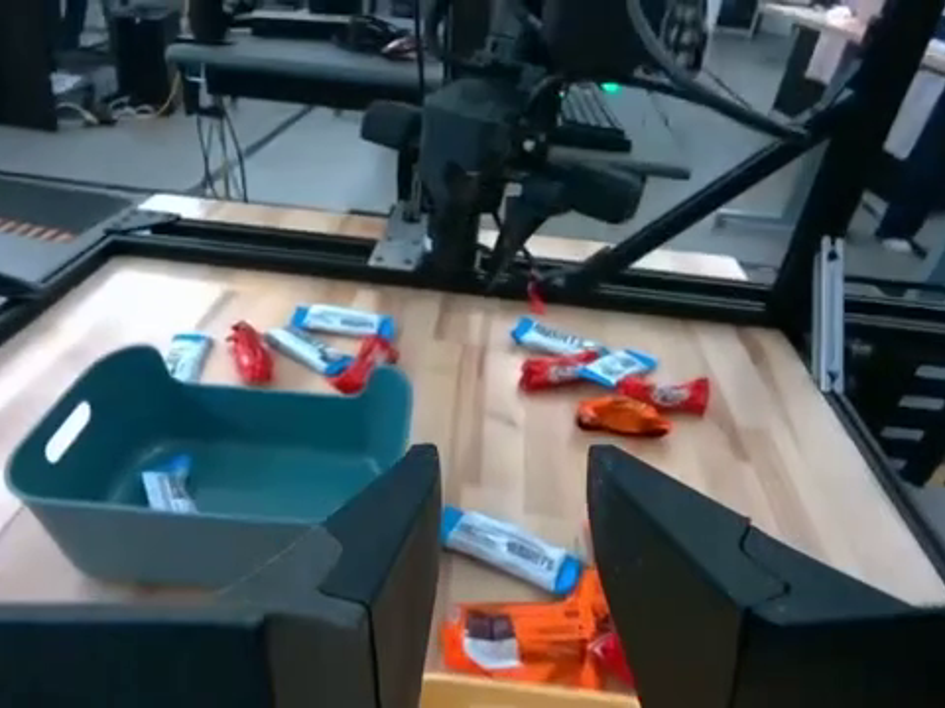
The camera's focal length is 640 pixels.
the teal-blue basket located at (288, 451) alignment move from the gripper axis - left by 13.1 cm; down by 15.8 cm
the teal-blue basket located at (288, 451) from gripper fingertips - 36.5 cm
